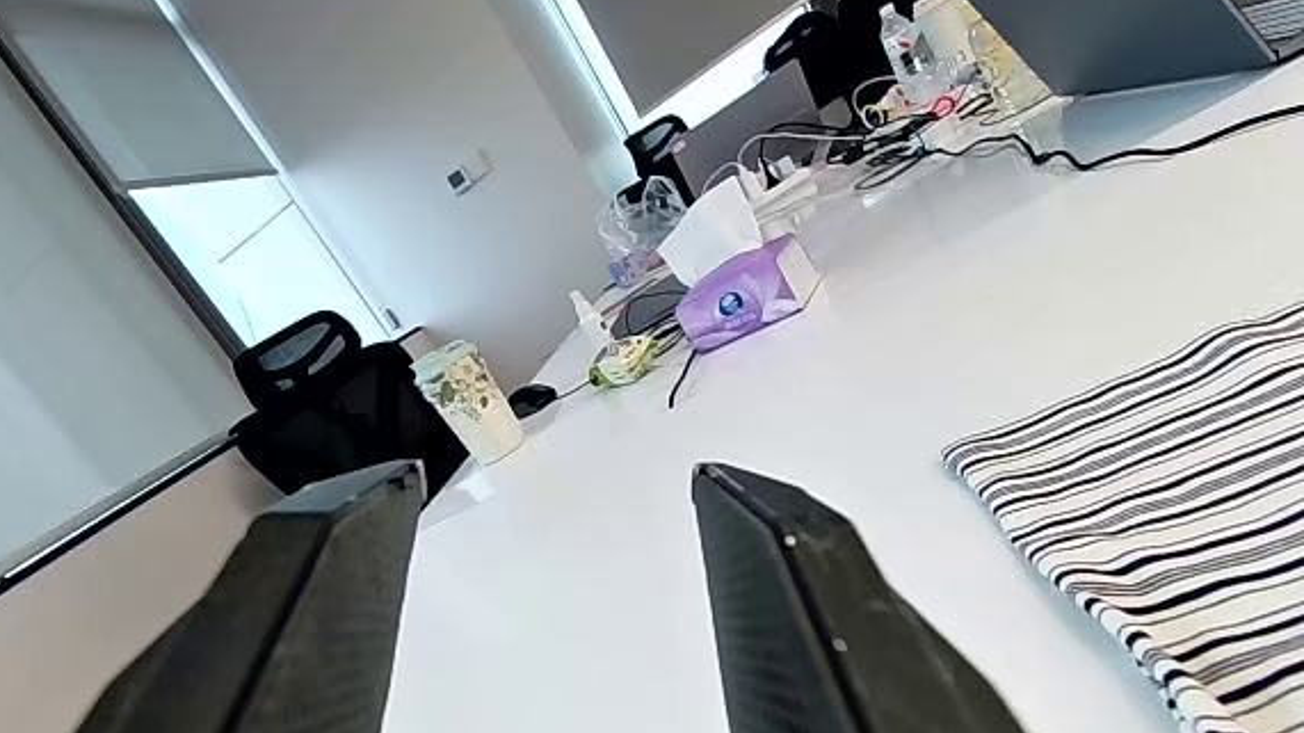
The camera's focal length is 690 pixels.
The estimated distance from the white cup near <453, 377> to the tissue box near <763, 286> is three hundred sixty-six millimetres.
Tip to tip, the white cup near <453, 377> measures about one hundred forty-nine millimetres.
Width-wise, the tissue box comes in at seventy-six millimetres.
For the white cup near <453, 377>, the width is seventy-two millimetres.
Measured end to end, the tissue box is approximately one hundred forty-five millimetres.
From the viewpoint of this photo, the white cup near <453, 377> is eight hundred seventeen millimetres away.
